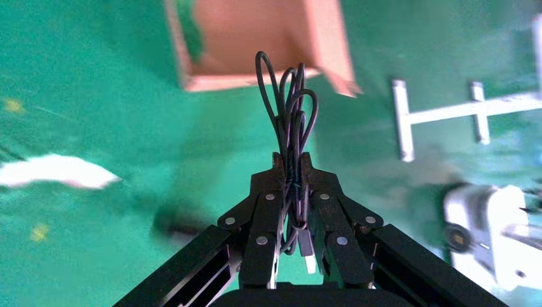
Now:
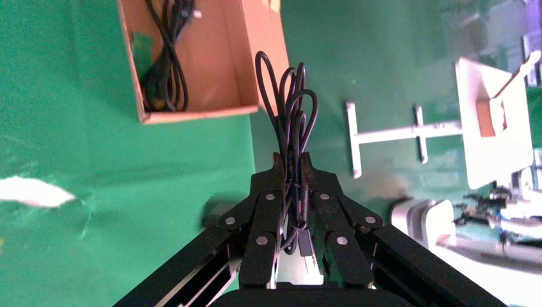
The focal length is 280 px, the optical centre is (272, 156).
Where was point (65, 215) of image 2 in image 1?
[107, 197]
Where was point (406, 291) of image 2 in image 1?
on the gripper
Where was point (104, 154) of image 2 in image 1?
[146, 128]
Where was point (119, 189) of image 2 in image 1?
[163, 168]
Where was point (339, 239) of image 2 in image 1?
on the gripper
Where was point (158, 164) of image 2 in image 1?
[204, 140]
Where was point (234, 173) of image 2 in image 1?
hidden
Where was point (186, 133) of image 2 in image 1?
[233, 105]
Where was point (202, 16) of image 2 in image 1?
out of view
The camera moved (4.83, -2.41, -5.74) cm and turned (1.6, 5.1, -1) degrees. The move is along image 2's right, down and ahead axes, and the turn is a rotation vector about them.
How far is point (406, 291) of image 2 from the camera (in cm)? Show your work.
In image 1: it moves with the camera, so can't triangulate
Estimated depth ≈ 8.6 cm
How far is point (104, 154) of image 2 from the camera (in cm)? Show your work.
In image 1: (146, 128)
Lens distortion: small
With the camera's turn undone = (146, 128) rotated by (-1.6, -5.1, 1) degrees = (116, 132)
Parallax in y = 132 - 154 = -22 px
Pixels from centre = 132 - 156 = -24 px
Depth = (focal length · move down - pixels from centre · move ahead) / parallax = (280 · (-2.41) - (-24) · (-5.74)) / (-22) = (-674.8 - 137.76) / (-22) = -812.56 / (-22) = 36.9 cm
